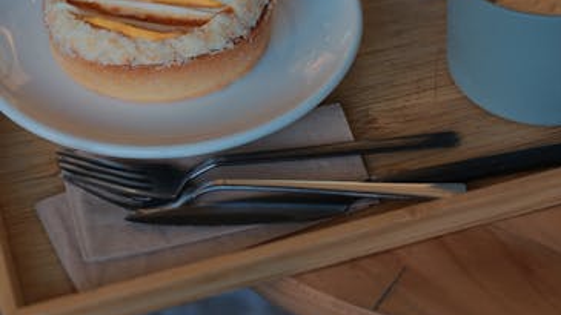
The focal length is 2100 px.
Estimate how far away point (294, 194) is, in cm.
80.1
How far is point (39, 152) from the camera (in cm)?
84.6
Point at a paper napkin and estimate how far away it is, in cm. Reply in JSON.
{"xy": [169, 246], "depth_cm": 79.0}
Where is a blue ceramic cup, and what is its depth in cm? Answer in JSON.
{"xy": [552, 42], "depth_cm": 81.1}
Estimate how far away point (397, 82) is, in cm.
87.4
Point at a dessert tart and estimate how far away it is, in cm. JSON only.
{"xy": [159, 9], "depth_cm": 85.0}
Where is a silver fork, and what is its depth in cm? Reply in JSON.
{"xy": [271, 189], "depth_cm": 80.4}
